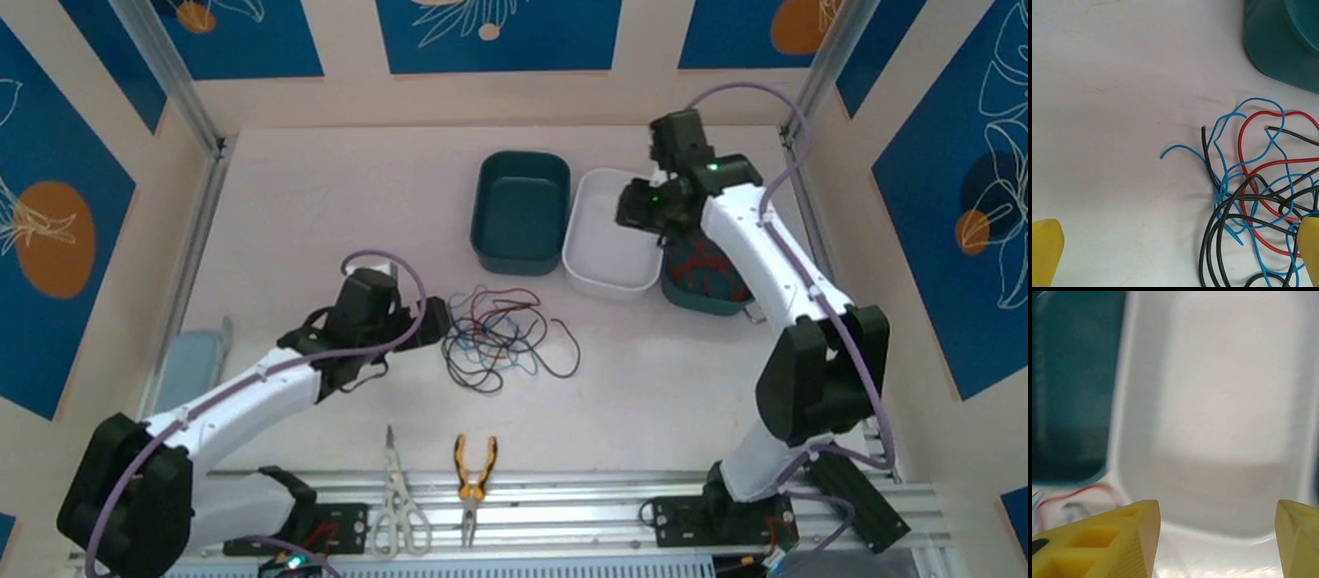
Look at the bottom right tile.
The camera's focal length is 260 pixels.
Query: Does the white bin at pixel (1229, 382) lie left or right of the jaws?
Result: right
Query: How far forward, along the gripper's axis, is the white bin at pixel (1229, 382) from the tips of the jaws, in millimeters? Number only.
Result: 184
